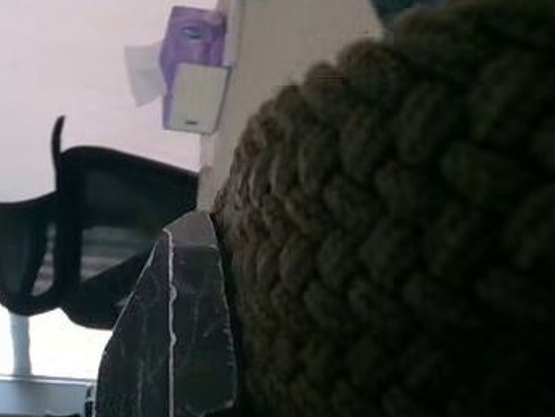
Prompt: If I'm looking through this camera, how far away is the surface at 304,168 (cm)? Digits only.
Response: 6.8

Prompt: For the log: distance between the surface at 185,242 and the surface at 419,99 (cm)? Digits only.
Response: 3.4

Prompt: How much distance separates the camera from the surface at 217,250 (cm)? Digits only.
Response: 7.9

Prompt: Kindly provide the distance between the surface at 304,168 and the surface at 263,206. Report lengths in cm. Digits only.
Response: 0.6

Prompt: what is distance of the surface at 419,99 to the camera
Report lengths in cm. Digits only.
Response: 6.5

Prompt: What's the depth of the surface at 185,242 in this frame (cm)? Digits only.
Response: 8.1

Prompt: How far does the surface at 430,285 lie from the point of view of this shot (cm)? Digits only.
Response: 6.2

